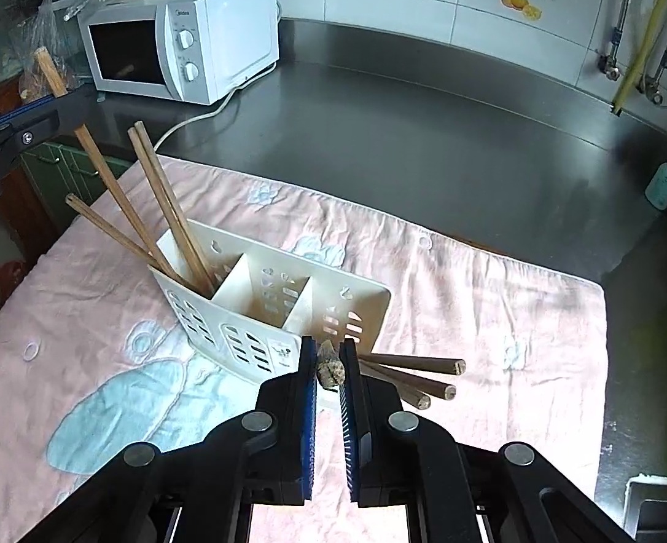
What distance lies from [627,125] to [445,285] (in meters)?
0.75

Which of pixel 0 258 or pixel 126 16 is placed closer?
pixel 126 16

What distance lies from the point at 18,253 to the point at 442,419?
176.4 centimetres

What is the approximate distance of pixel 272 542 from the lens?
10.88 inches

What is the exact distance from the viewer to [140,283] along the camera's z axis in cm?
44.0

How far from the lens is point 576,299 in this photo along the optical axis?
446mm

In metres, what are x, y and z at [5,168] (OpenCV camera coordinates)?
(-0.133, -0.040, 0.106)

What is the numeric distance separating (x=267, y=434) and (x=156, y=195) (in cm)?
27.1

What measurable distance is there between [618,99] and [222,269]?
95.4 cm

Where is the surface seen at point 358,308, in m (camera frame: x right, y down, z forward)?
(0.020, 0.030, 0.303)

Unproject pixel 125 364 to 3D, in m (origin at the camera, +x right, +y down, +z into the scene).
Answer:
(-0.234, 0.107, 0.373)

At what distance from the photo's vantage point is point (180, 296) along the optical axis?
11.47 inches

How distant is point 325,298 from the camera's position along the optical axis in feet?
1.03

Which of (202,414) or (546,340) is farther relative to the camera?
(546,340)

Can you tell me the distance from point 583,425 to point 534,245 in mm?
290

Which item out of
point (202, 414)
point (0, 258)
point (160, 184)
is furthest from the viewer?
point (0, 258)

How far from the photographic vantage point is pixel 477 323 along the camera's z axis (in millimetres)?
426

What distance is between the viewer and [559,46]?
654 mm

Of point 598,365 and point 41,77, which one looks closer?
point 598,365

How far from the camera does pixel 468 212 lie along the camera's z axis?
566mm

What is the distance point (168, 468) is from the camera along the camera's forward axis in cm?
6.2

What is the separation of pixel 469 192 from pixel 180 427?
0.54 meters

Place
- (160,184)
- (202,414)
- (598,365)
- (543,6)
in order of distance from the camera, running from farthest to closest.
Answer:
1. (543,6)
2. (598,365)
3. (202,414)
4. (160,184)
